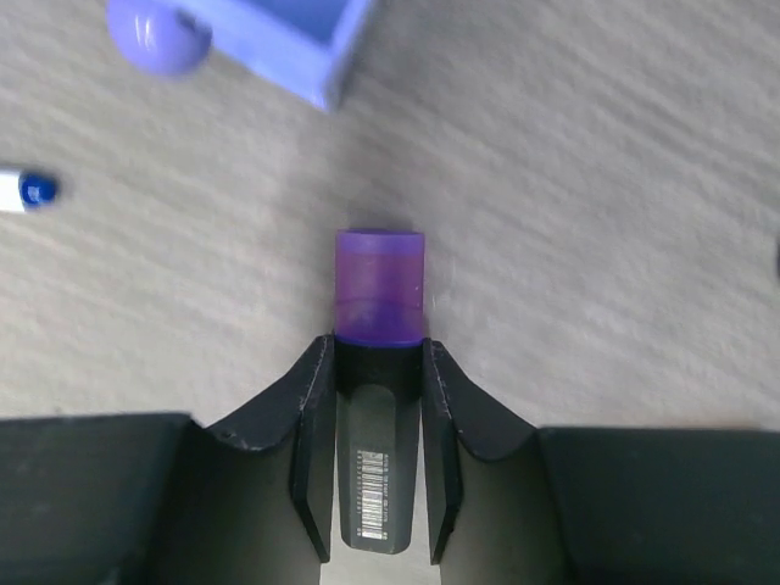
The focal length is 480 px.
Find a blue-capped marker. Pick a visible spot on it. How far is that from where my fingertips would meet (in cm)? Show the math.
Where the fingertips would meet: pixel (382, 349), depth ≈ 14.9 cm
Blue-capped marker: pixel (26, 191), depth ≈ 12.9 cm
Ahead = object depth − fingertip depth = 12.9 − 14.9 = -2.0 cm
Right of the fingertips ≈ -9.7 cm
Down from the fingertips ≈ -4.5 cm
Total distance = √(ahead² + right² + down²) = √((-2.0)² + (-9.7)² + (-4.5)²) = 10.9 cm
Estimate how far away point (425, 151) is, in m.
0.139
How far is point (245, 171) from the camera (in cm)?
13.7
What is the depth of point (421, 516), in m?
0.176
